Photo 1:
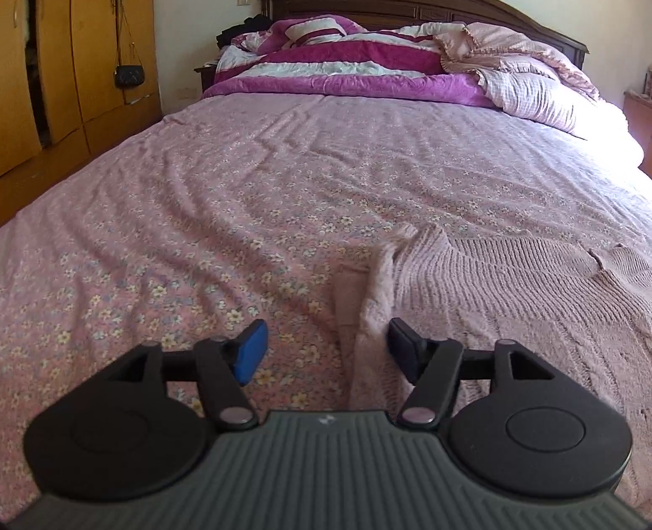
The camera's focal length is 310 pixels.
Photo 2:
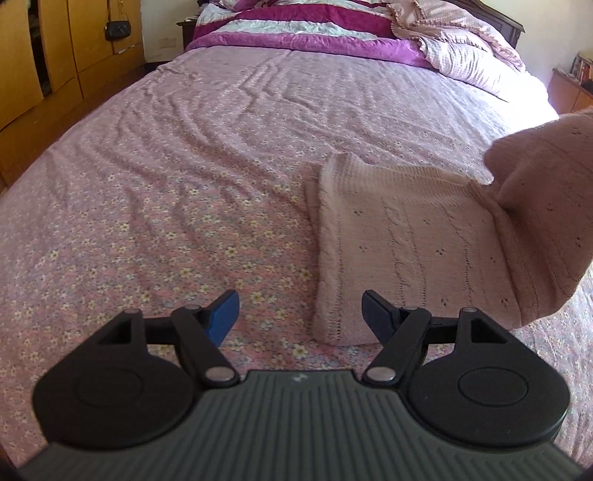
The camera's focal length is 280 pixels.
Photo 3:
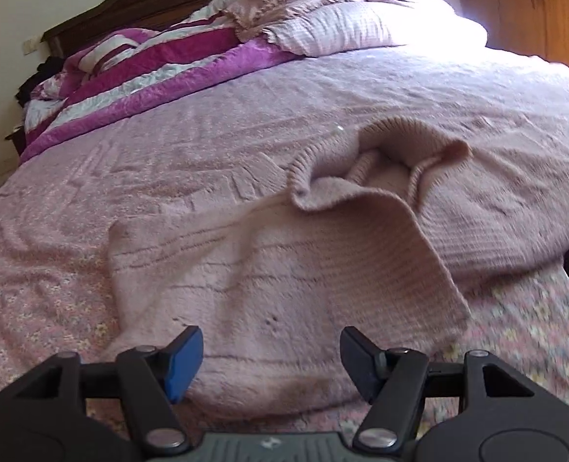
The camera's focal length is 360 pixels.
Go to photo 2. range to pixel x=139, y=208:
28.1 cm
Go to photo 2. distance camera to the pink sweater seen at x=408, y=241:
25.6 cm
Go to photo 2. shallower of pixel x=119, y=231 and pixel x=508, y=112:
pixel x=119, y=231
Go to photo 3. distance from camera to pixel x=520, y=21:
149.0 cm
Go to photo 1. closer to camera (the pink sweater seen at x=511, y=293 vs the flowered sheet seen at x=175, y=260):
the pink sweater
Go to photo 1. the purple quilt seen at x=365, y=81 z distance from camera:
90.2 cm
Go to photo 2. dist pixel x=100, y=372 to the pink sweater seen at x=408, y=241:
26.1 cm
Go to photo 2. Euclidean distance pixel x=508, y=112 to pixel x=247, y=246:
114.3 cm
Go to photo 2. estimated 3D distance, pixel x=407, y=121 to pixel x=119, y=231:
53.5 cm
